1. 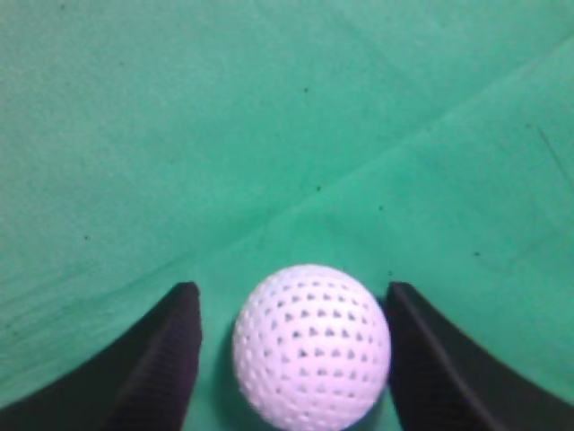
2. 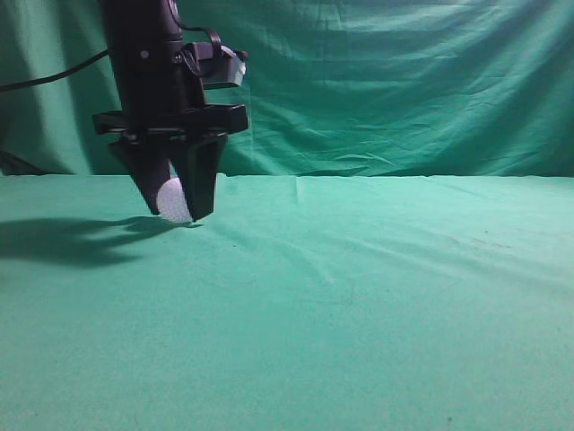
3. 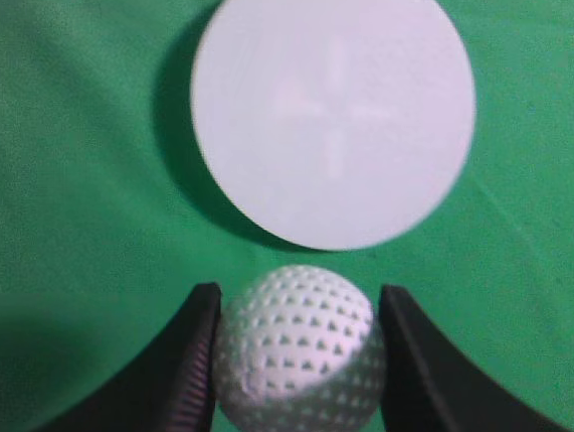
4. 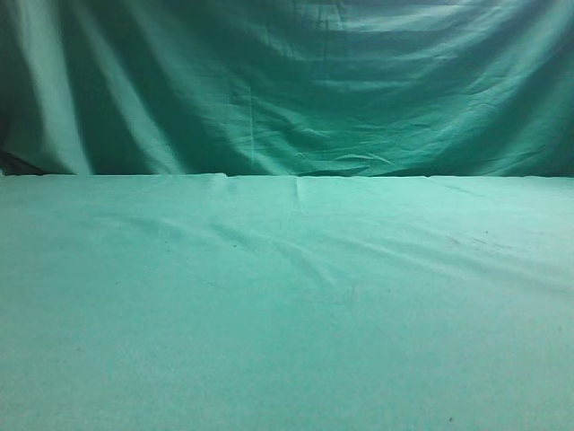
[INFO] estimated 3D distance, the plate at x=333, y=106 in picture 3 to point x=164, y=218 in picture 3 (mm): 95
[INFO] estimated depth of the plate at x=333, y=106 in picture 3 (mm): 214
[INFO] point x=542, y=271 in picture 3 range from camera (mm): 224
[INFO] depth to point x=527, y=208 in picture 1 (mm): 139
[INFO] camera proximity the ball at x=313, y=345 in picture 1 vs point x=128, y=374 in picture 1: point x=128, y=374 in picture 1
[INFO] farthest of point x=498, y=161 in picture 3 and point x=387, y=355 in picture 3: point x=498, y=161 in picture 3
